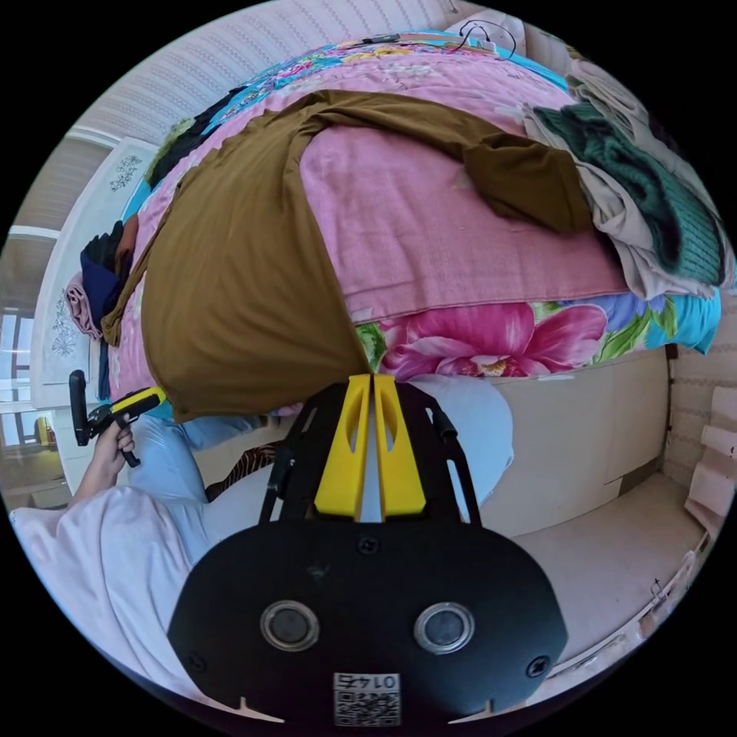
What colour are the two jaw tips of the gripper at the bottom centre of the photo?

yellow

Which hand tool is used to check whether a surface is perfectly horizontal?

a spirit level

which is nearer, the quilt at pixel (461, 237) or the spot at pixel (546, 367)

quilt at pixel (461, 237)

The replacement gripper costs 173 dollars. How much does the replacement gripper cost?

173 dollars

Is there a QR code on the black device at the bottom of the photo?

yes, there is

how far is the quilt at pixel (461, 237) from the spot at pixel (435, 453) in real life
I need it in centimeters. Round it.

14

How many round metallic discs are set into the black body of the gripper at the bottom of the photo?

two

Which is further off, the spot at pixel (367, 312) or the spot at pixel (302, 465)?

spot at pixel (367, 312)

